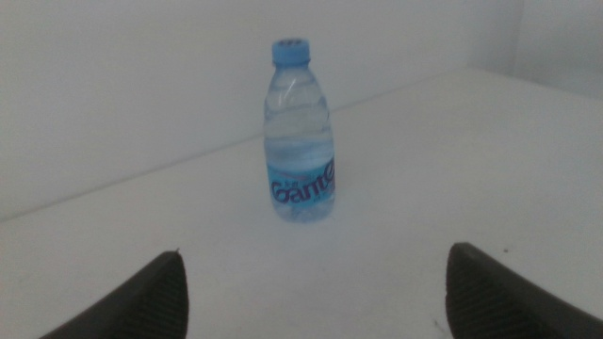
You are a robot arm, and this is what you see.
Prompt: remaining gripper advance to the round blue cap at (289, 48)?
Response: Roughly 246mm.

Prompt: Tell me how to nudge the arm so it's aiming right at the round blue cap at (289, 48).
Response: Slide 13mm to the left and 41mm up.

Prompt: How much lateral travel brings the tool tip in line with the bottle at (298, 135)?
Response: It comes to 6mm to the left.

